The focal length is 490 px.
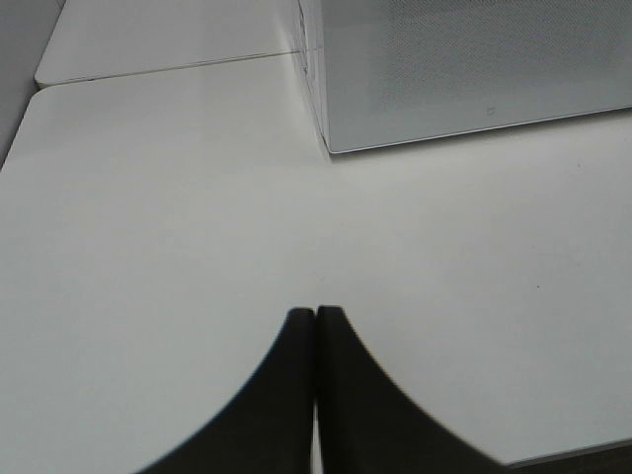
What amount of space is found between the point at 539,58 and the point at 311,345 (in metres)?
0.456

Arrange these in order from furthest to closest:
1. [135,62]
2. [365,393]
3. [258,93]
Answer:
[135,62] → [258,93] → [365,393]

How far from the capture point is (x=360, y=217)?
1.558 feet

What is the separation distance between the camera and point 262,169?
1.746 feet

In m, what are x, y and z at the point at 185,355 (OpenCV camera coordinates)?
(-0.104, 0.112, 0.393)

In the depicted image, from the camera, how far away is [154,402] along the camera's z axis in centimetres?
36.9

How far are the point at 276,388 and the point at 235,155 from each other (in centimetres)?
48.6

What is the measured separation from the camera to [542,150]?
0.515 m

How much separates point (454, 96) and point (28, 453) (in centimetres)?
46.5

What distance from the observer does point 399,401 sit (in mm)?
78

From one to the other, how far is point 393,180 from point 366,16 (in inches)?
6.68

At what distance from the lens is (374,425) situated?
70mm

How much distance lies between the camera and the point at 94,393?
0.378m

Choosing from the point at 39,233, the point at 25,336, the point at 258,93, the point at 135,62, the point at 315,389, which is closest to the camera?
the point at 315,389

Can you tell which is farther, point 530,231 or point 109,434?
point 530,231

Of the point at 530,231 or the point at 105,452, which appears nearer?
the point at 105,452

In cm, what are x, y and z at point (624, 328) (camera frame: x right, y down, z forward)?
(23.9, 8.7, 37.9)

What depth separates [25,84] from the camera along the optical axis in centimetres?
66.2

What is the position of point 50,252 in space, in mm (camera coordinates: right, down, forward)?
(-255, 36, 476)

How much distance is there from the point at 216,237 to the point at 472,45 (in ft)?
0.966

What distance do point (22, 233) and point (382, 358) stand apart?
378mm

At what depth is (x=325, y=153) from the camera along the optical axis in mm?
541

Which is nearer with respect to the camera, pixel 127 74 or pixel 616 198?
pixel 616 198
